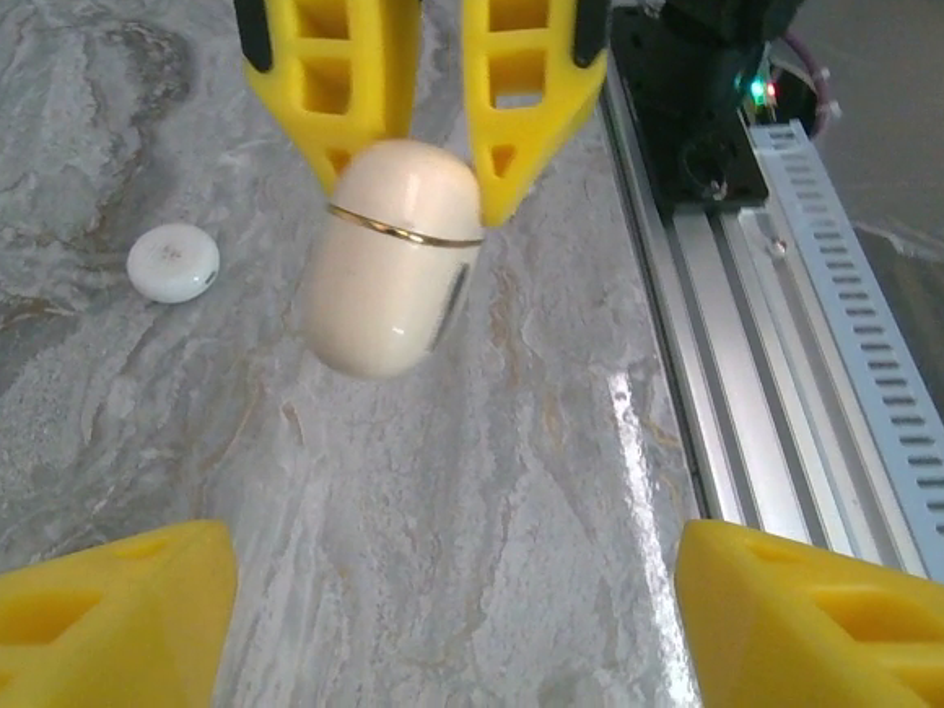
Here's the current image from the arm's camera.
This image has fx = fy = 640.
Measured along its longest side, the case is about 42 mm.
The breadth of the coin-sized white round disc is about 49 mm.
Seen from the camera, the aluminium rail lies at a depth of 351 mm.
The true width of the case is 28 mm.
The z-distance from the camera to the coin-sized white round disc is 349 mm.
